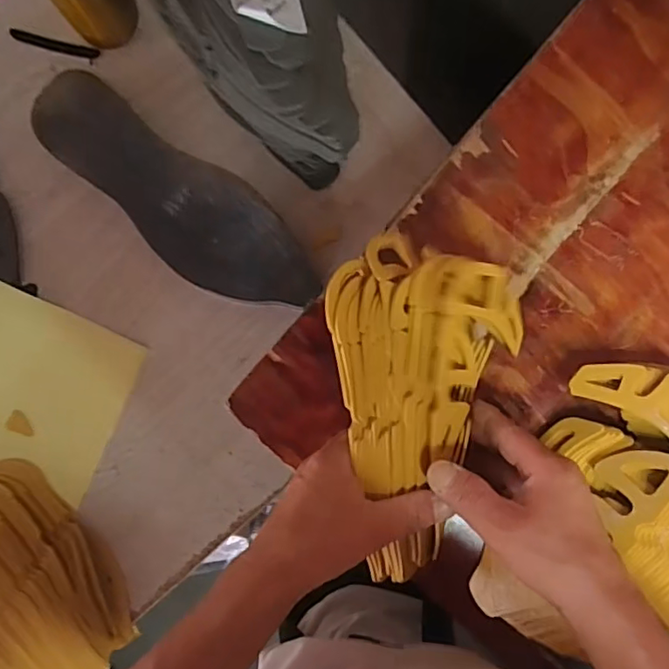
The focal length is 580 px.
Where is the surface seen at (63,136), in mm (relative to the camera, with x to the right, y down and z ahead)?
(-272, -189, 659)

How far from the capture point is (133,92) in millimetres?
668

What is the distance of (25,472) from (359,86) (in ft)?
1.77

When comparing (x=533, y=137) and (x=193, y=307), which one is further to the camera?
(x=193, y=307)

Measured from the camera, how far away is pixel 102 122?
0.66 meters

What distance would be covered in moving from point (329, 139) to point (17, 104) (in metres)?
0.35

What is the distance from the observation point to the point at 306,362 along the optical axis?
48.9cm

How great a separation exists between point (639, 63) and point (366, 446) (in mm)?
369

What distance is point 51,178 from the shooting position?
0.66 meters

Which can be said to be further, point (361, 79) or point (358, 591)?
point (361, 79)

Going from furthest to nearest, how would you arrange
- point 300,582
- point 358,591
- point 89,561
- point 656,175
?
point 89,561 > point 358,591 > point 656,175 > point 300,582

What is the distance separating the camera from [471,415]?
41.9cm

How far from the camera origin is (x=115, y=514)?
0.63 metres

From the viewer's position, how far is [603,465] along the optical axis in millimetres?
418

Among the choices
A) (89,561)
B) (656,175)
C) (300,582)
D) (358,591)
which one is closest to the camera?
(300,582)

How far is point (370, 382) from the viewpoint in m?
0.39

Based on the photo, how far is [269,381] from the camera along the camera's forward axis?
48.9 centimetres

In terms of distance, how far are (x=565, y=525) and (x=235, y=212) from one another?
1.438 feet

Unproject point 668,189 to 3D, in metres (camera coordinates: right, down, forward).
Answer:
(0.268, -0.110, 0.474)

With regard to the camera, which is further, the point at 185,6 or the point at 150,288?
the point at 150,288

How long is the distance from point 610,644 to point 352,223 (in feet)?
1.50

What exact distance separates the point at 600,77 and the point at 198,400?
1.537 feet

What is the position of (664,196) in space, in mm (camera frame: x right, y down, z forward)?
(265, -104, 474)
